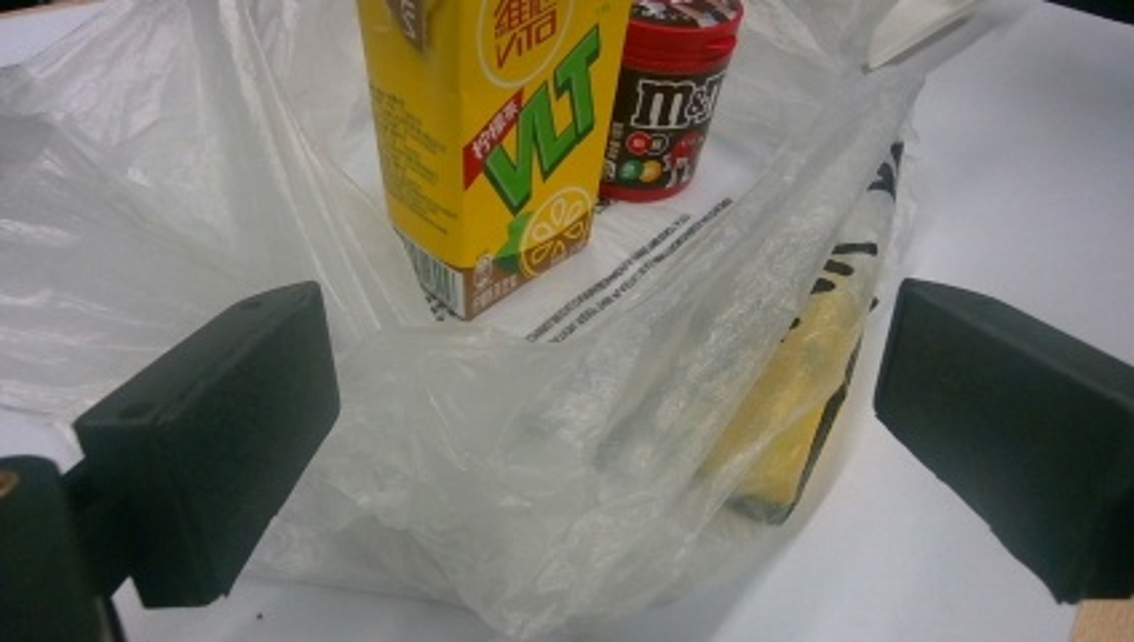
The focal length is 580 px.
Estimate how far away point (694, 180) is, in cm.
26.3
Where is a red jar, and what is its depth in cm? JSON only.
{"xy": [683, 30], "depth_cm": 19.8}
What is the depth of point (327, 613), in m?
0.136
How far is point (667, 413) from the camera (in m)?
0.129
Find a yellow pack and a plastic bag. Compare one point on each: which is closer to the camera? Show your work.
Yellow pack: pixel (493, 70), depth ≈ 14.0 cm
Plastic bag: pixel (552, 525), depth ≈ 10.5 cm
Compare the depths: 10.5 < 14.0
Closer to the camera: plastic bag
